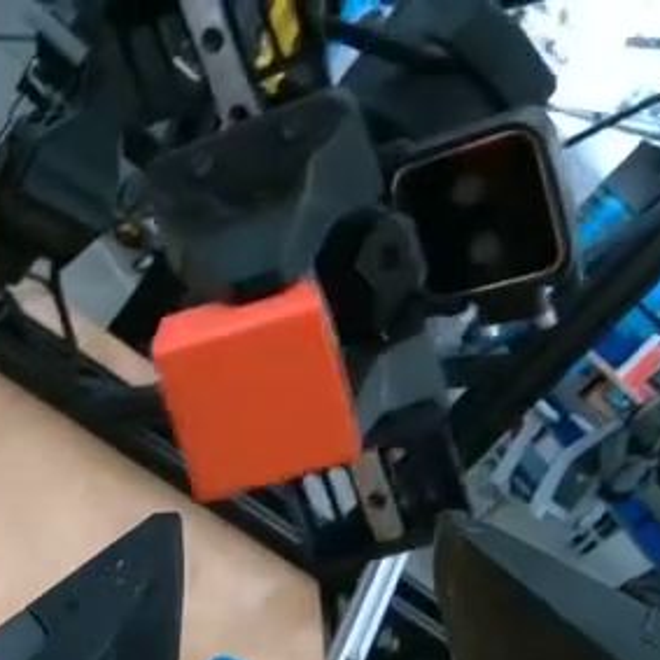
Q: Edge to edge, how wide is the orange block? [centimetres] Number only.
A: 3.1
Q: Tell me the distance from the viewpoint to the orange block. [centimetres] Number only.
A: 13.1
